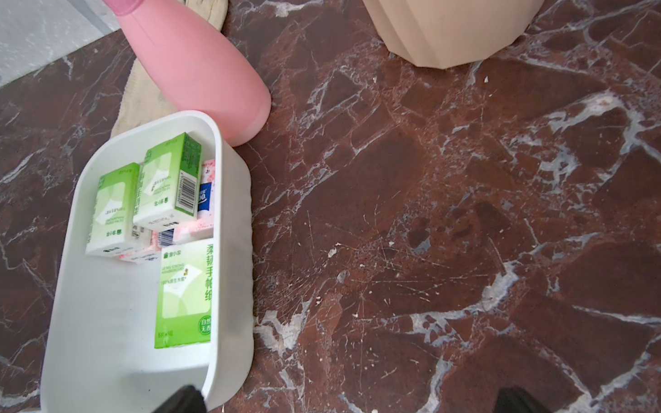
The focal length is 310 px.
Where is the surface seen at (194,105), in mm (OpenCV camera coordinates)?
(-123, -85, 295)

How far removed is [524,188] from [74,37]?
2.286ft

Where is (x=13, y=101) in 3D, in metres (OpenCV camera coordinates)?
(-0.524, -0.162, 0.553)

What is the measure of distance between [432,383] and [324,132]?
0.745 ft

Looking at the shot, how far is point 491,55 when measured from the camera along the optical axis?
275 mm

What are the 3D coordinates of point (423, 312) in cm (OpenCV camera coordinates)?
(7.2, 7.6, 22.7)

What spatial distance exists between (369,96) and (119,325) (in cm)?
32.4

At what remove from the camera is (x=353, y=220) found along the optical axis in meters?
0.27

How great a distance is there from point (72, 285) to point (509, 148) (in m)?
0.39

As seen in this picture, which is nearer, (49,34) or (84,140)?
(84,140)

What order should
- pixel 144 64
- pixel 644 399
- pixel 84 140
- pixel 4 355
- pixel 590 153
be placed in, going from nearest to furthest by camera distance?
pixel 644 399, pixel 590 153, pixel 144 64, pixel 4 355, pixel 84 140

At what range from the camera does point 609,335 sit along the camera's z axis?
0.18 metres

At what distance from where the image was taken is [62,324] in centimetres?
27.1

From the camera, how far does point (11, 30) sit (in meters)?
0.54

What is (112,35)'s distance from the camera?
0.51 meters

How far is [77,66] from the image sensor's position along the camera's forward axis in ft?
1.69

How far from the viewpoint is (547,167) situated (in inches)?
9.01

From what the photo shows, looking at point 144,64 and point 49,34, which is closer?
point 144,64

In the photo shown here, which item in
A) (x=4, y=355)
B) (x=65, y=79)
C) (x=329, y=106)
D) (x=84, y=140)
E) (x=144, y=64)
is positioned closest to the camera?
(x=144, y=64)

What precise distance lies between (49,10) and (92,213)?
1.324 feet

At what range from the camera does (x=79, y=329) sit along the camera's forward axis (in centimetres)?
28.1

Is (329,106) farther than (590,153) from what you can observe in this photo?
Yes

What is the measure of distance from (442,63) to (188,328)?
29.0cm
